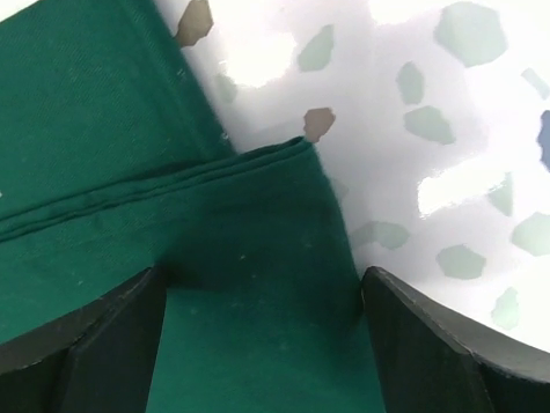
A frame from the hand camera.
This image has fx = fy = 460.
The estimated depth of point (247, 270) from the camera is 14.4 centimetres.
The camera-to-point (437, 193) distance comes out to 14.1 centimetres.
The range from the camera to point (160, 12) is 12.8 centimetres.
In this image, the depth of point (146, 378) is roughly 12.4 centimetres.
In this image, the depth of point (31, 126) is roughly 14.0 centimetres.
